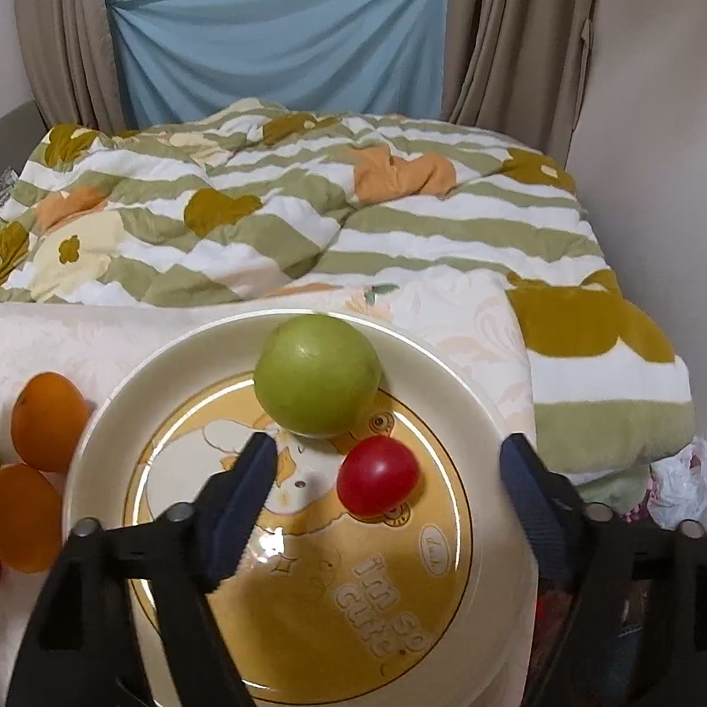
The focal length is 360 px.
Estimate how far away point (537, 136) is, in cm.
101.2
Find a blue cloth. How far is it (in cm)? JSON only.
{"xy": [341, 59], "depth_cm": 96.6}
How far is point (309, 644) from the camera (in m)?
0.10
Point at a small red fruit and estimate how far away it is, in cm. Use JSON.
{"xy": [380, 473], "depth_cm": 13.0}
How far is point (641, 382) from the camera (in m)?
0.30
